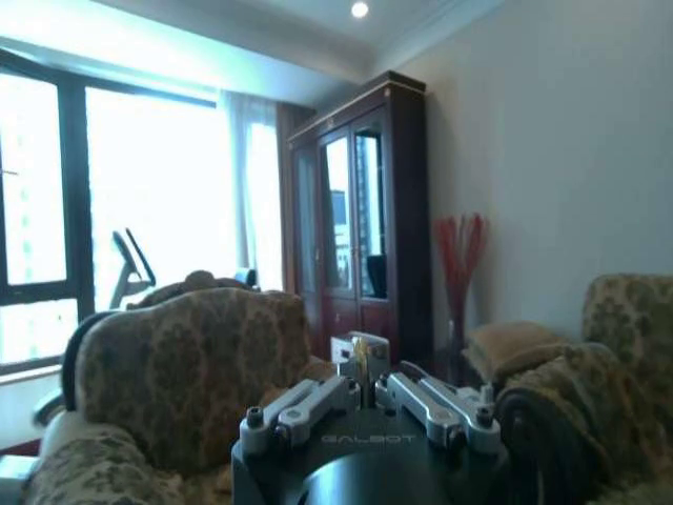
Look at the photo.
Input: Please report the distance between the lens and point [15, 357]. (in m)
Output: 2.62
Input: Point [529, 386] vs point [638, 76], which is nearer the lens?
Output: point [529, 386]
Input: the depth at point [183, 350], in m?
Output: 1.44
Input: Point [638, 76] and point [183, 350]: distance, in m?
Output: 2.47
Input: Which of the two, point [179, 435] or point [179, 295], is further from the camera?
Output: point [179, 295]
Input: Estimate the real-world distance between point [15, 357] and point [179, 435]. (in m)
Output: 2.22
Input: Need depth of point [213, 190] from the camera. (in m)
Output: 3.56
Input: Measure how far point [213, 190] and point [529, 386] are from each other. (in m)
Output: 3.15
